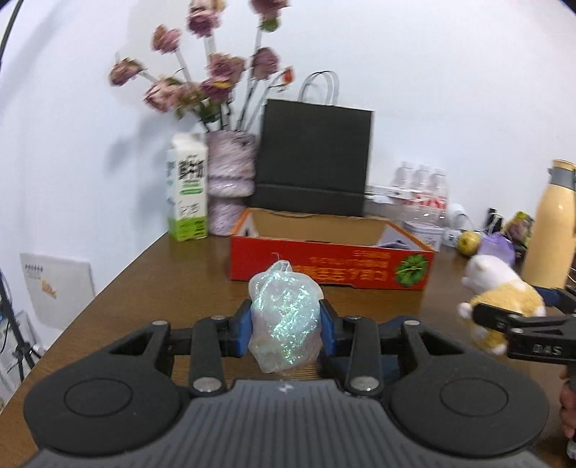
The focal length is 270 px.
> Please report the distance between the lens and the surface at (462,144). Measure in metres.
0.700
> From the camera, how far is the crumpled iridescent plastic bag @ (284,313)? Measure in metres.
0.130
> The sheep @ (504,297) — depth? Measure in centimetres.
18.5
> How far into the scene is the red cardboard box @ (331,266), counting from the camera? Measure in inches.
15.5
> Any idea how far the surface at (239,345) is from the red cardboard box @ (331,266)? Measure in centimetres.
30.9
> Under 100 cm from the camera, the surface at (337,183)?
Yes.
